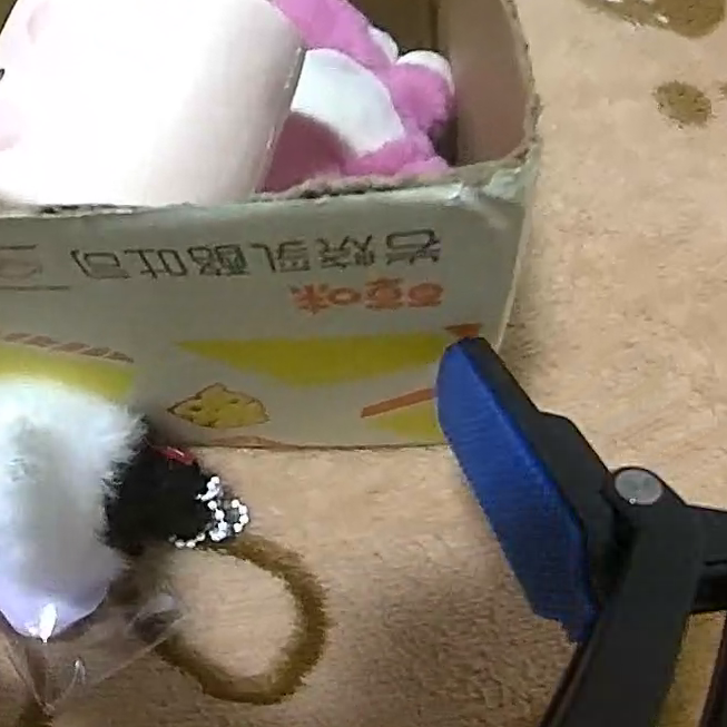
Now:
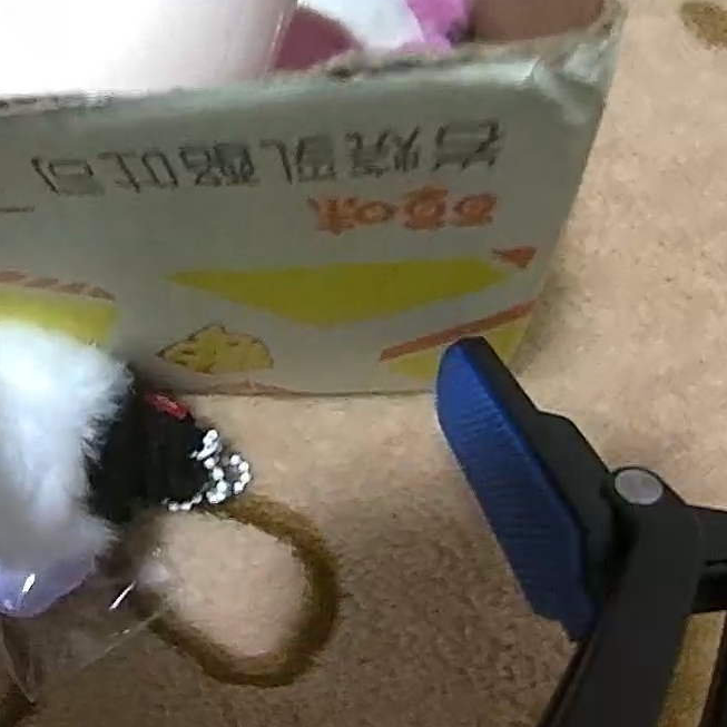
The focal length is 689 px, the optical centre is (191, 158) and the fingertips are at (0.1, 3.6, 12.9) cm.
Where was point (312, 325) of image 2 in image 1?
[299, 387]
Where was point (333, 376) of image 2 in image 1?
[321, 431]
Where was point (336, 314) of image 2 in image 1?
[318, 378]
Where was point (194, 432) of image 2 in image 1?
[199, 477]
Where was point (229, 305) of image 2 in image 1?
[229, 369]
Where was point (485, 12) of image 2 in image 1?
[462, 110]
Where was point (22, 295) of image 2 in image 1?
[54, 357]
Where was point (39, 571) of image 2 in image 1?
[58, 598]
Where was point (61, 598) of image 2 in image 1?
[77, 623]
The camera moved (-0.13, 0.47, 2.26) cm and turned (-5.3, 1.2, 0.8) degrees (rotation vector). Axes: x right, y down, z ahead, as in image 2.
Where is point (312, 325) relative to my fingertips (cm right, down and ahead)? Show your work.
In image 1: (299, 387)
Lens distortion: too large to triangulate
Estimated depth ≈ 11.7 cm
Right of the camera = (x − centre x) × depth ÷ focal length = (312 − 191) × 11.7 ÷ 689 = 2.1 cm
Down from the camera = (y − centre y) × depth ÷ focal length = (325 − 158) × 11.7 ÷ 689 = 2.8 cm
From the fingertips = (right, down, depth) − fingertips = (2.1, 2.8, 11.7) − (0.1, 3.6, 12.9) = (2.0, -0.8, -1.2) cm
Between the fingers? maybe
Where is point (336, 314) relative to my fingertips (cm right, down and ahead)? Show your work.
In image 1: (318, 378)
Lens distortion: small
Corrected for the turn = (318, 378) rotated by (5.3, -1.2, -0.8) degrees = (303, 307)
Disparity in x = 303 − 336 = -33 px
Pixels from centre = 303 − 191 = 112 px
Depth = (focal length × move right − pixels from centre × move ahead) ÷ disparity = (689 × (-0.13) − 112 × 2.26) ÷ (-33) = (-89.57 − 253.12) ÷ (-33) = -342.69 ÷ (-33) = 10.4 cm
Right of the camera = (x − centre x) × depth ÷ focal length = (336 − 191) × 10.4 ÷ 689 = 2.2 cm
Down from the camera = (y − centre y) × depth ÷ focal length = (314 − 158) × 10.4 ÷ 689 = 2.4 cm
From the fingertips = (right, down, depth) − fingertips = (2.2, 2.4, 10.4) − (0.1, 3.6, 12.9) = (2.1, -1.2, -2.5) cm
Between the fingers? no
